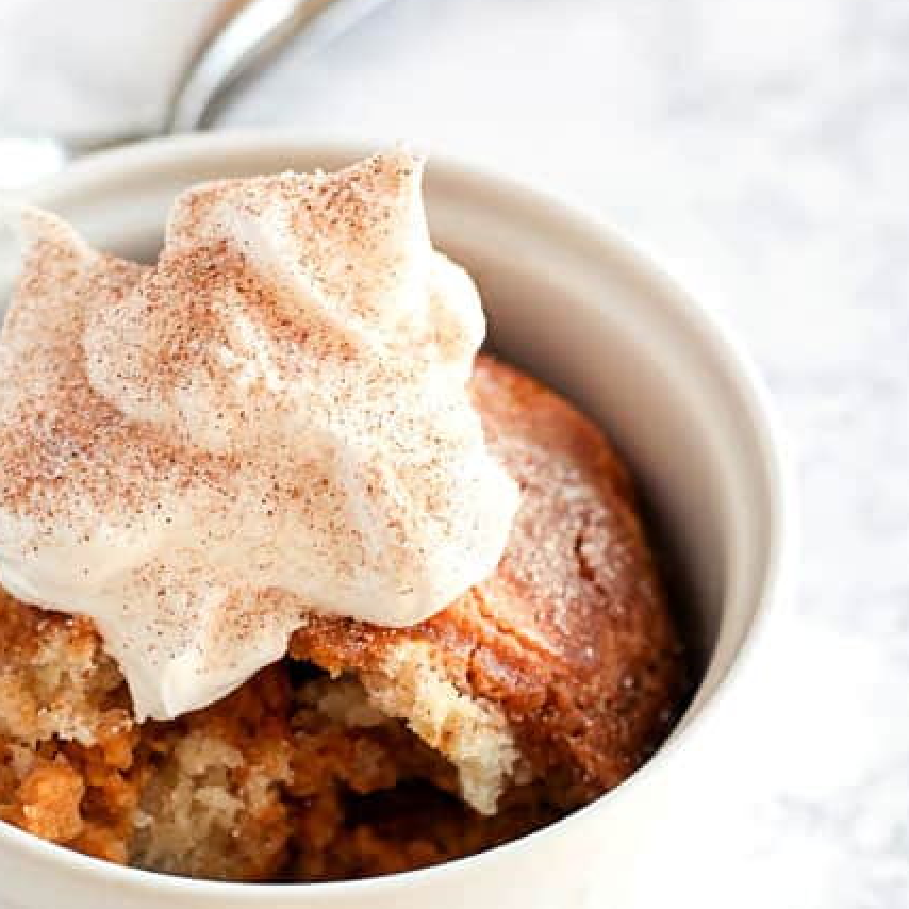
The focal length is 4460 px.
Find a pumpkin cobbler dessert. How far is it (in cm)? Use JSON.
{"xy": [273, 558], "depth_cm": 39.6}
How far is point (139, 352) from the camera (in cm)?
40.2
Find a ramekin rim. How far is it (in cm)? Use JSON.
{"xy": [184, 886], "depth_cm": 37.9}
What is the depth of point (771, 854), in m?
0.440
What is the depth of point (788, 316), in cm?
49.9
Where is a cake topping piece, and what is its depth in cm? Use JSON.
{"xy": [243, 428], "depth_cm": 39.6}
